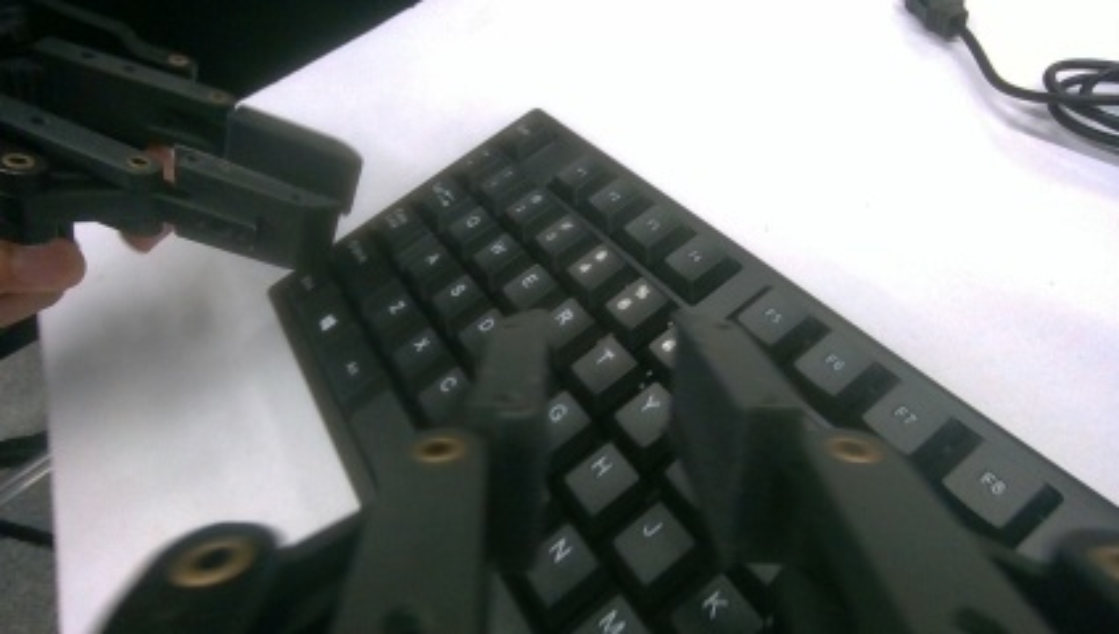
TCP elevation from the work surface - 2.2 in
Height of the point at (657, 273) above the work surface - 0.8 in
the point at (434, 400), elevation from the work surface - 0.8 in
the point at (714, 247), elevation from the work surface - 0.9 in
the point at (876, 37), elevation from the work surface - 0.0 in
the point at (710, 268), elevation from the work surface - 0.9 in
